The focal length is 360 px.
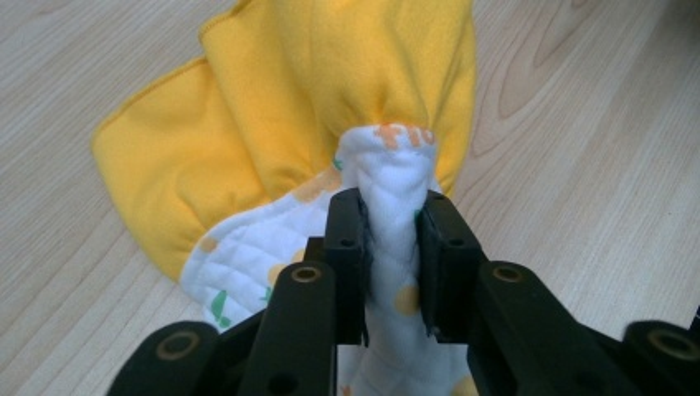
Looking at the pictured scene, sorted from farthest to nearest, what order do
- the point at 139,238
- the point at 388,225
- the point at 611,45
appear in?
the point at 611,45
the point at 139,238
the point at 388,225

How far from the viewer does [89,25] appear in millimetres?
183

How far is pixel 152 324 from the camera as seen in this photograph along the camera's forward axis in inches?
6.16

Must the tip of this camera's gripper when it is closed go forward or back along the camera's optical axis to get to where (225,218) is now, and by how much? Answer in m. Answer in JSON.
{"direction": "forward", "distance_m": 0.018}

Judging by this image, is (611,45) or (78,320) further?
(611,45)

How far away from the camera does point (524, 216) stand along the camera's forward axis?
18.0cm

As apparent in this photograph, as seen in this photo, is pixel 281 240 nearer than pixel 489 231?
Yes

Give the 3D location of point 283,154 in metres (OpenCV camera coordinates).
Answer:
(-0.023, -0.015, 0.122)

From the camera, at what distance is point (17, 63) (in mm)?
176

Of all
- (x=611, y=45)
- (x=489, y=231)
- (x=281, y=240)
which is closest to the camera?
(x=281, y=240)

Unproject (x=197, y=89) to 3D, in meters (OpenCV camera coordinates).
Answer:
(-0.061, -0.043, 0.143)

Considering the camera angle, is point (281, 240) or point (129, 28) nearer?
point (281, 240)

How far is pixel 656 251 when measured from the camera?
18.2cm

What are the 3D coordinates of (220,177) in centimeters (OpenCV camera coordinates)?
(-4.8, -0.8, 13.2)

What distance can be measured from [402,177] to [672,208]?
0.617ft

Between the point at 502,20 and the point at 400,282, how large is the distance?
18.5 centimetres

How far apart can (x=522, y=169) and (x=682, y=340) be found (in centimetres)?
13.9

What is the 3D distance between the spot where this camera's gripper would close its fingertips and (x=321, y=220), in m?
0.02

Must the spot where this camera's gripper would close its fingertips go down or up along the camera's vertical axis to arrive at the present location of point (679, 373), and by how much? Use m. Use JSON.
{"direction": "down", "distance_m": 0.018}

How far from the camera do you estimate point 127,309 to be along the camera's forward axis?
0.16 metres

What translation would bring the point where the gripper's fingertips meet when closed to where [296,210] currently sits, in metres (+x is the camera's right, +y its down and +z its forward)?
(-0.028, -0.003, 0.006)

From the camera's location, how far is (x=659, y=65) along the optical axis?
0.20 m

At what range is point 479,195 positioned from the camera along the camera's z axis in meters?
0.18

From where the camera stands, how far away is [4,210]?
0.530 ft

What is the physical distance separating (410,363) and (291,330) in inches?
1.67

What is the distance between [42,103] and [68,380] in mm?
129
